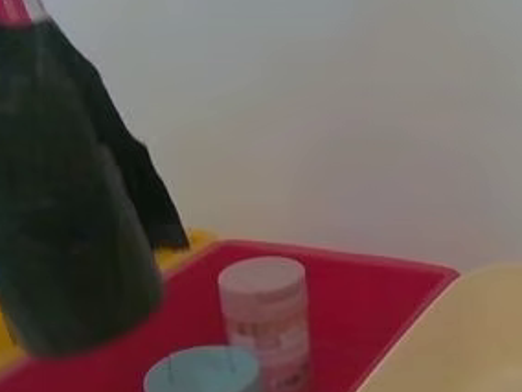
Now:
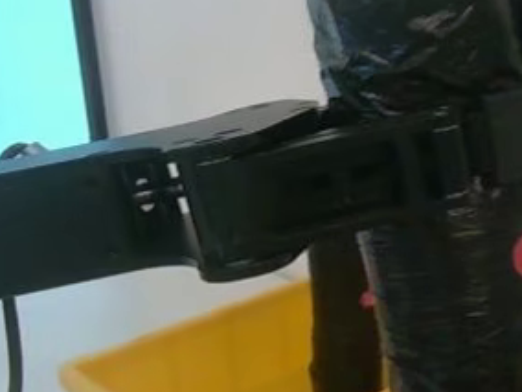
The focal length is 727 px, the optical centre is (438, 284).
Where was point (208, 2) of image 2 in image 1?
out of view
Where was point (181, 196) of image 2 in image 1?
out of view
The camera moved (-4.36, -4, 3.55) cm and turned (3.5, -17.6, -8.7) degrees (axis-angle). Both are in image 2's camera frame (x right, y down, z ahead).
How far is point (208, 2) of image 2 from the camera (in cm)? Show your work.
Match in image 1: out of view, so can't triangulate
Depth: about 72.2 cm
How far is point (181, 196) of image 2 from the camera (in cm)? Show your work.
Match in image 1: out of view, so can't triangulate
Depth: about 14.8 cm
